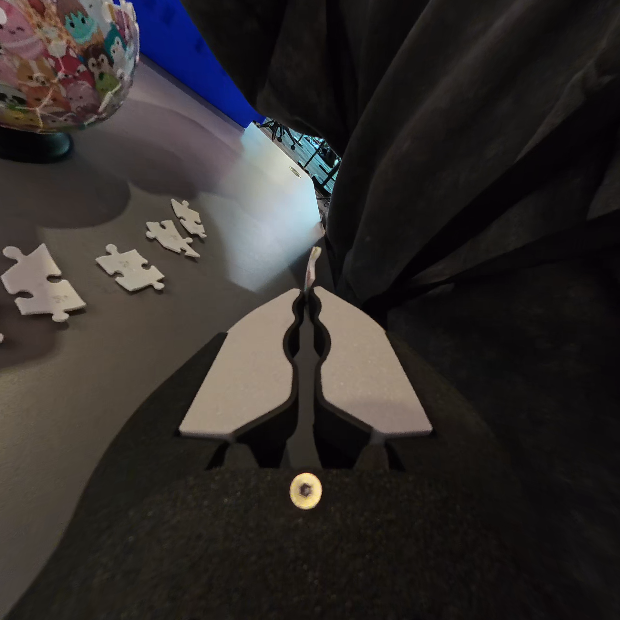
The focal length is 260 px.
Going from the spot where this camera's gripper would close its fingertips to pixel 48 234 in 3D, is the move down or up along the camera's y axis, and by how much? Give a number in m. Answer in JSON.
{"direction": "up", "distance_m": 0.033}

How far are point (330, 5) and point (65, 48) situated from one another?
0.222 meters

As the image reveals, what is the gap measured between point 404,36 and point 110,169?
0.841ft

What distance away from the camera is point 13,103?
128mm

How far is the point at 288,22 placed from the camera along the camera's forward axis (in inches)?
9.10

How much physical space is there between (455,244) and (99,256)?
0.787 feet

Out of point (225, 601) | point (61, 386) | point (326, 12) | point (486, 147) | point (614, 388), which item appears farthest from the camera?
point (326, 12)

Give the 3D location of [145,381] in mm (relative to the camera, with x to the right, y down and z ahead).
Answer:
(-87, 38, 138)

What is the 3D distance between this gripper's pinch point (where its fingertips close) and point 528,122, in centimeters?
15.5

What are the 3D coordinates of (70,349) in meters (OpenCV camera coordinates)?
(-0.114, 0.019, 0.124)

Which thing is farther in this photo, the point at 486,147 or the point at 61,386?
the point at 486,147

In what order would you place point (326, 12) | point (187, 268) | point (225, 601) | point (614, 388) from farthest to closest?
point (326, 12) → point (187, 268) → point (614, 388) → point (225, 601)

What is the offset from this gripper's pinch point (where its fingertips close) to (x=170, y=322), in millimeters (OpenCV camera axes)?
(-89, 18, 25)

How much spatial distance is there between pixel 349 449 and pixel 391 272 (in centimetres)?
20.8

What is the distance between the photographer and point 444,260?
20.4cm

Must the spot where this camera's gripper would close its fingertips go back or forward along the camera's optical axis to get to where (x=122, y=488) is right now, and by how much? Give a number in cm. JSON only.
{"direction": "back", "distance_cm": 9.0}

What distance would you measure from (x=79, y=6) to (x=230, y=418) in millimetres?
192

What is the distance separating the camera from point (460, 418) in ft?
0.217

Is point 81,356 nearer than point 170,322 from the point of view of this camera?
Yes

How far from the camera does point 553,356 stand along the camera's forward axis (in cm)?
15.8

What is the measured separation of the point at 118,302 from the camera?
15.3 centimetres

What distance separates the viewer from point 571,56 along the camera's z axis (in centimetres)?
12.8

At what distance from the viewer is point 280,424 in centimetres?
7.0

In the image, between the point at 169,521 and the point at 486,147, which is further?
the point at 486,147

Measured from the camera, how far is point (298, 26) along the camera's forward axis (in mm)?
232

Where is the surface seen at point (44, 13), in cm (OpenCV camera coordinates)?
(-11.3, -12.6, 11.0)

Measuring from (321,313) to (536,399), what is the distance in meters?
0.158
